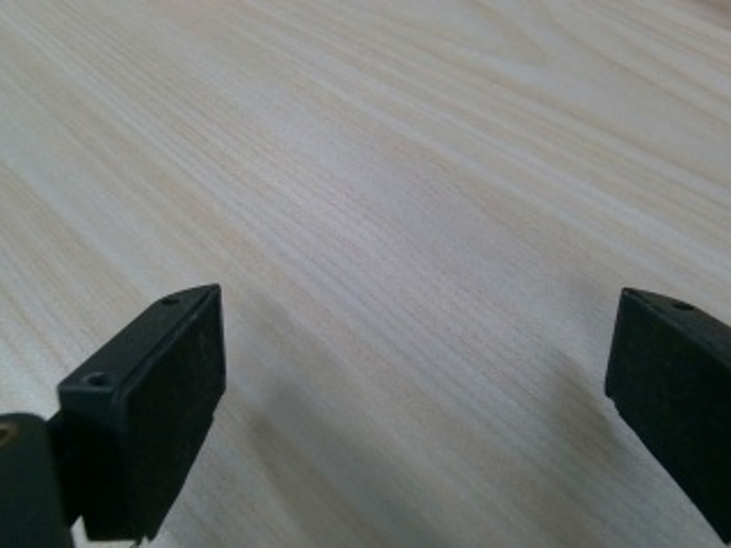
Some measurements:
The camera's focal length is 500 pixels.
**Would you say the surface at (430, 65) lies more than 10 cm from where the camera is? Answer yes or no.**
yes

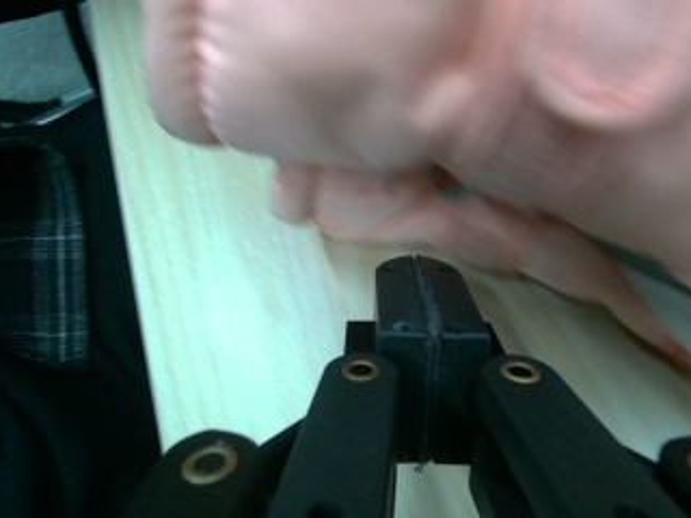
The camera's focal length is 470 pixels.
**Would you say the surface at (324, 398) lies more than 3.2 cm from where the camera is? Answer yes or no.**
yes

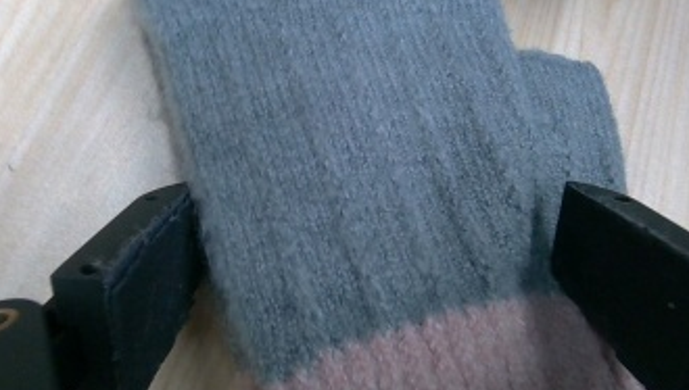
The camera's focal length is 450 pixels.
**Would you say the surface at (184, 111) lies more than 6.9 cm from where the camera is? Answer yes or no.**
yes

